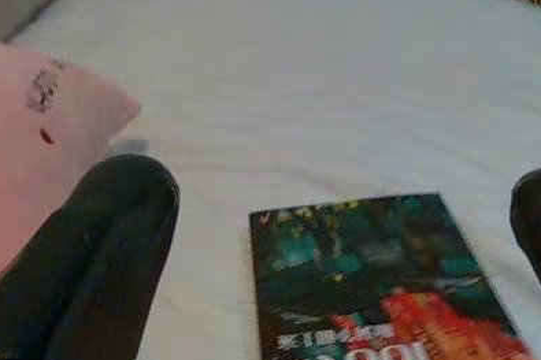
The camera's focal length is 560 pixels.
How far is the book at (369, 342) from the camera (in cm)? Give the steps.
Physical size ~ 14.1 cm
Edge pixels: (260, 352), (515, 329)
Apparent size = sqrt((515 - 260)**2 + (352 - 329)**2) = 256 px
Distance from the camera = focal length * physical size / apparent size = 560 * 14.1 / 256 = 30.8 cm
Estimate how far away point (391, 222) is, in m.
0.388
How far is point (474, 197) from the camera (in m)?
0.428
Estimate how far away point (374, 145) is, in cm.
50.2
